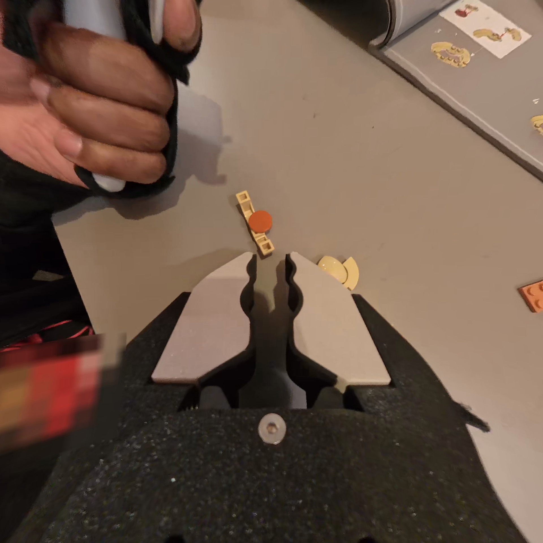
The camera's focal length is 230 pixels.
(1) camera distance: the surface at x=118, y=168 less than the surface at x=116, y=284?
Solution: yes
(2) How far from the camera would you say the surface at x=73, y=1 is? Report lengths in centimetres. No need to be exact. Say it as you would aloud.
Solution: nine centimetres
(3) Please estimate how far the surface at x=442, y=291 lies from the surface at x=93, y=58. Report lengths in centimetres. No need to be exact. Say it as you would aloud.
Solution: twenty-two centimetres
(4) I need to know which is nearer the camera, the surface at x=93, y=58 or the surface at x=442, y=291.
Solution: the surface at x=93, y=58
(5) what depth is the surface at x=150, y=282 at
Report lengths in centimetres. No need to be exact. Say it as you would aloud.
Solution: sixteen centimetres
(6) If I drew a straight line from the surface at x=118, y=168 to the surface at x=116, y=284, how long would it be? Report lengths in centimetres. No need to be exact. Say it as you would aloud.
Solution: eight centimetres
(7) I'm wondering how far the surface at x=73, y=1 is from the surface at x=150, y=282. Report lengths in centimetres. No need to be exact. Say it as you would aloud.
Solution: fourteen centimetres
